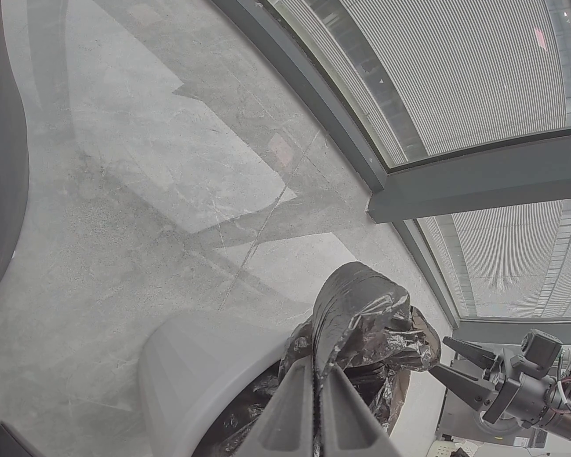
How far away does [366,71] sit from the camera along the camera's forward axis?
49.3 cm

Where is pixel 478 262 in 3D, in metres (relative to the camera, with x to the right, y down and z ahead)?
(0.862, 0.144, 0.801)

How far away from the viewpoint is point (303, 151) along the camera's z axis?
0.502m

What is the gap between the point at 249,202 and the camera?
0.400 metres

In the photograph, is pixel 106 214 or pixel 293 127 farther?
pixel 293 127

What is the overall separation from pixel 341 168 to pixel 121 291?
0.546 m

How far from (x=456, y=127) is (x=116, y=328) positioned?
32.04 inches

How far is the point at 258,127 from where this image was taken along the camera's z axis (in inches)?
16.84

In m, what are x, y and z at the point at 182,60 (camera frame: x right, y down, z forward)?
(-0.183, -0.288, 0.331)

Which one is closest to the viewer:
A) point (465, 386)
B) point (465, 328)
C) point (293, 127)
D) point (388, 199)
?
point (465, 386)

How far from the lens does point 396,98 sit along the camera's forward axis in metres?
0.509

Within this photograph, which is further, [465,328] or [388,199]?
[465,328]

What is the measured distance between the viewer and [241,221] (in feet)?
1.268

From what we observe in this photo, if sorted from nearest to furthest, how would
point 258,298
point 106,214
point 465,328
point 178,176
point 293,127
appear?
point 106,214 < point 178,176 < point 258,298 < point 293,127 < point 465,328

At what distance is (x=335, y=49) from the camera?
475mm

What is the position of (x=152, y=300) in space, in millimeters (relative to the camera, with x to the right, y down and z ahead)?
(-182, 94, 280)

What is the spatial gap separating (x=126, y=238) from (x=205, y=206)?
12.3cm

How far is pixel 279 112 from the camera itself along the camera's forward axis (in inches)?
18.39

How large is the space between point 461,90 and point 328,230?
0.495 metres

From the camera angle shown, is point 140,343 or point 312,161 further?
point 312,161

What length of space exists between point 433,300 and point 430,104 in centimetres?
94.7

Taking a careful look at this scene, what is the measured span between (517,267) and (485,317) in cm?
57.6

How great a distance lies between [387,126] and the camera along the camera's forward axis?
57.0 cm
